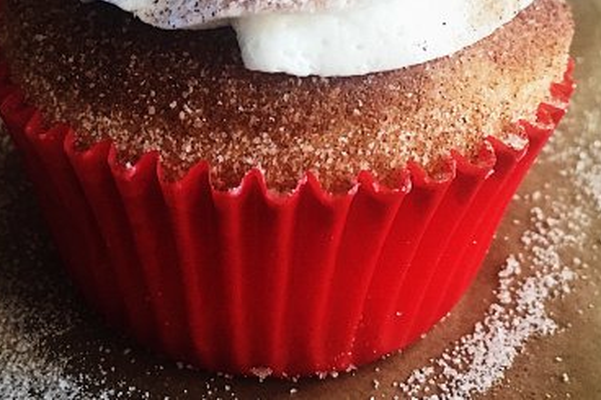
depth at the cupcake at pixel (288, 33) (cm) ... 21
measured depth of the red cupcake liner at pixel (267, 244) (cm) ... 21
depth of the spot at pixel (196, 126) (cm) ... 21
